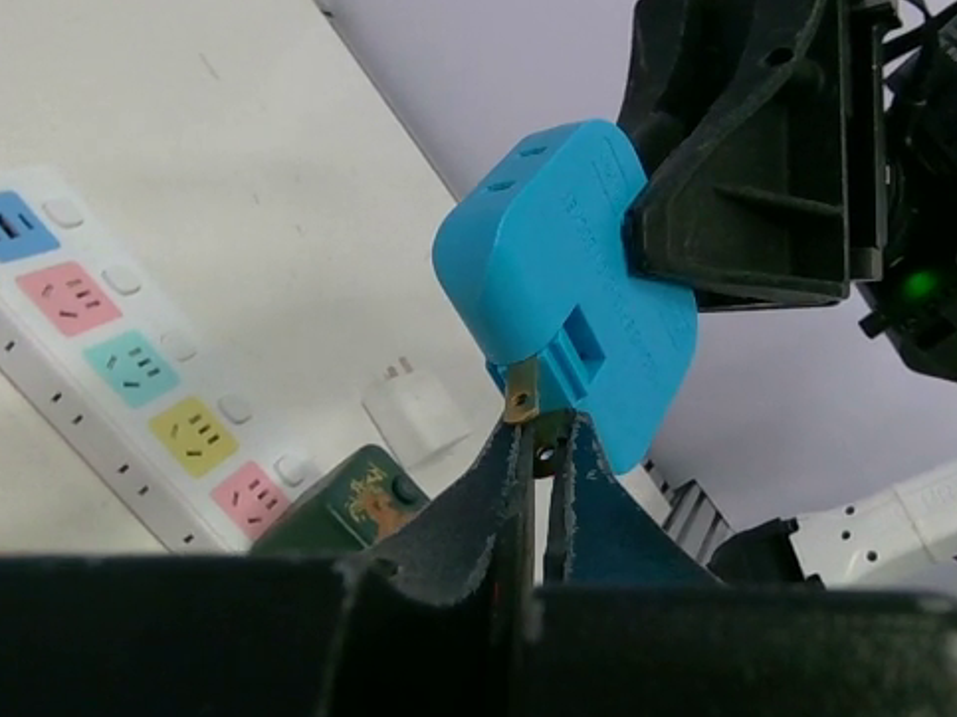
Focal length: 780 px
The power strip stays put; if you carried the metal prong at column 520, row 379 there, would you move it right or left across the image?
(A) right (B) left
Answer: (B) left
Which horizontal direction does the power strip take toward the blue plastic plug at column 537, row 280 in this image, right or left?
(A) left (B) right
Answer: (B) right
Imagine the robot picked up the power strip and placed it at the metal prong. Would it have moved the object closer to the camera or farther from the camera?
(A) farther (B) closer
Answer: (B) closer
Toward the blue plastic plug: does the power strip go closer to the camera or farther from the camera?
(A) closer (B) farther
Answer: (A) closer
